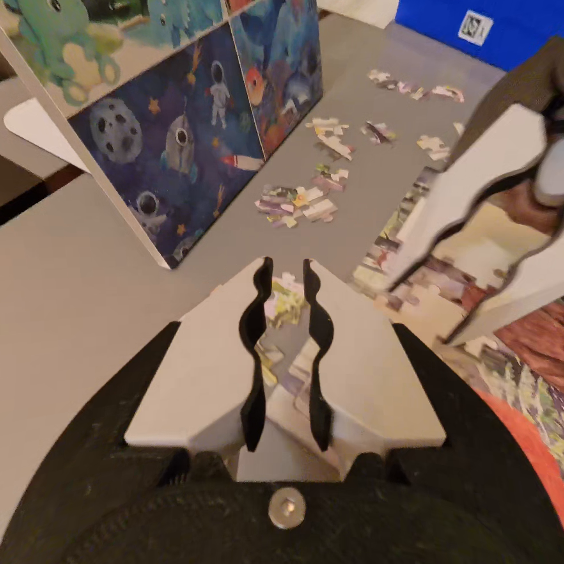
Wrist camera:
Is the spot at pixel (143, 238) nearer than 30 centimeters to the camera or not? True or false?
True

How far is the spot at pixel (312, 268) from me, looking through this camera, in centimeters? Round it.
Approx. 12 centimeters

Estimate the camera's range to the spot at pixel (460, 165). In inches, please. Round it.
Approx. 6 inches

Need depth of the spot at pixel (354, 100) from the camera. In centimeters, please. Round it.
Approx. 39 centimeters

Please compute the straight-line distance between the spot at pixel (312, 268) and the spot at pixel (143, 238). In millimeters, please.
Approx. 142 millimeters

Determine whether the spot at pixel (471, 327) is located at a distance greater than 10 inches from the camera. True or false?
False

